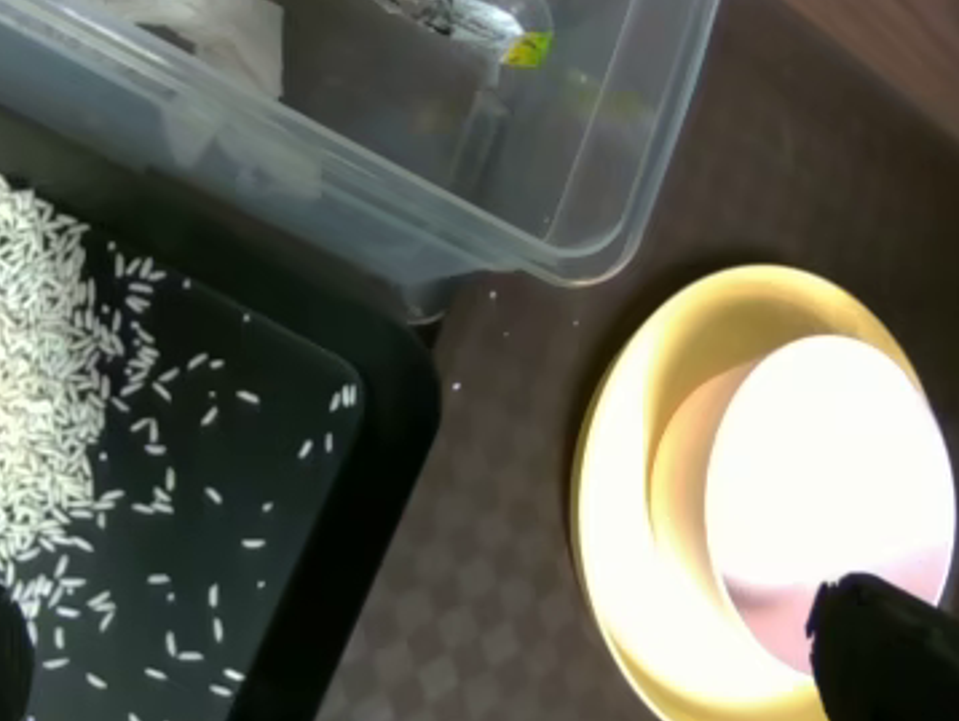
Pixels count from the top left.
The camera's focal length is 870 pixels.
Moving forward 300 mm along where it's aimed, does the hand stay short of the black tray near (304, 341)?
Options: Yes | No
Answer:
No
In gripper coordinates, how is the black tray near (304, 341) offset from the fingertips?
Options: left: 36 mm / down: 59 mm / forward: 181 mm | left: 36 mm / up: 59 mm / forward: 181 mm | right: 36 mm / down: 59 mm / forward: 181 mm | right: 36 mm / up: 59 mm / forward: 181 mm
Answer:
left: 36 mm / down: 59 mm / forward: 181 mm
